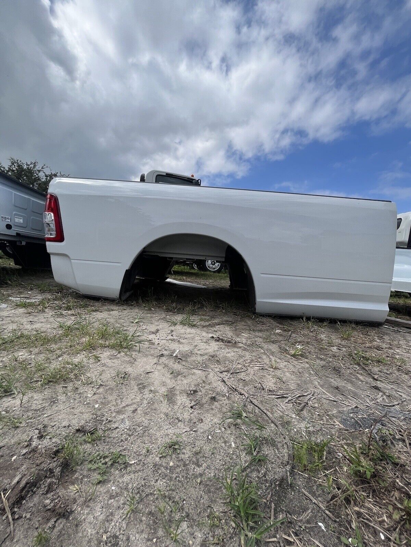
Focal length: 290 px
**Question:** The rear wheel well opening vs point (114, 465), which is nearer the lens?
**Answer:** Point (114, 465)

**Question:** How far is point (343, 288) from where the picture was taken?
**Answer:** 2.0 metres

**Question:** Which object lies further away from the lens, point (212, 437) or the red tail light lens near (52, 220)?
**Answer:** The red tail light lens near (52, 220)

